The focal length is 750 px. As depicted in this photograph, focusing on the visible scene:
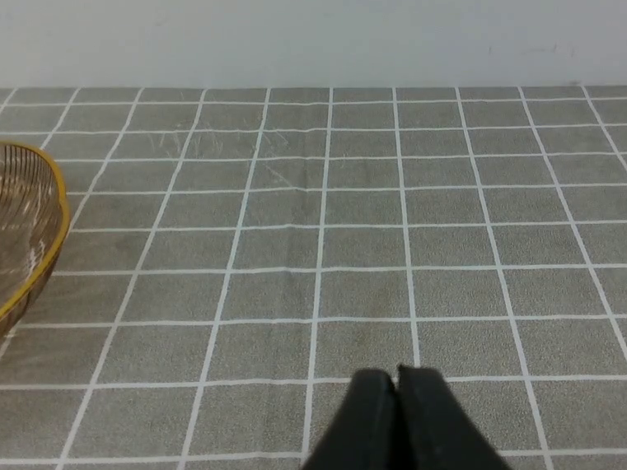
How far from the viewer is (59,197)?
1.293 feet

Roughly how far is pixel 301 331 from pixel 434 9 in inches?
11.05

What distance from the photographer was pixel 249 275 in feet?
1.280

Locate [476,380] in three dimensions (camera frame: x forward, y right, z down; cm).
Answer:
(32.6, 7.2, 6.4)

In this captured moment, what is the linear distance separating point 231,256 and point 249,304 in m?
0.040

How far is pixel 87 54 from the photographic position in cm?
56.1

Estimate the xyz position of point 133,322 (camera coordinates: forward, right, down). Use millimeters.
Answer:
(366, -85, 42)

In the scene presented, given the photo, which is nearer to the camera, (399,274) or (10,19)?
(399,274)

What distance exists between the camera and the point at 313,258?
399 mm

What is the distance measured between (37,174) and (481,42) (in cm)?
31.5

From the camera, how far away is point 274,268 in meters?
0.394

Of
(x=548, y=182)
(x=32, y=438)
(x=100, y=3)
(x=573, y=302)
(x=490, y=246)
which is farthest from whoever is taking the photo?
(x=100, y=3)

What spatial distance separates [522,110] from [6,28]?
1.219ft

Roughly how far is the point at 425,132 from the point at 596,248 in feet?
0.503

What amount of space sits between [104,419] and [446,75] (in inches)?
14.17

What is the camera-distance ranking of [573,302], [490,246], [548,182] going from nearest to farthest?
1. [573,302]
2. [490,246]
3. [548,182]

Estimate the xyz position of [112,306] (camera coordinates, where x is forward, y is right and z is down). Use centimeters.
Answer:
(37.6, -9.8, 3.5)

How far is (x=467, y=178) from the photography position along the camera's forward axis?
1.499 feet

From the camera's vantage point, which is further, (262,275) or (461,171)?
(461,171)

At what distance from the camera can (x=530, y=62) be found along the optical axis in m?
0.546

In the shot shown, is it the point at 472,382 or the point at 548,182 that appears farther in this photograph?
the point at 548,182

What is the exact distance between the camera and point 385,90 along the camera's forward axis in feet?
1.825

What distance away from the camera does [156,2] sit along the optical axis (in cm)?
53.2
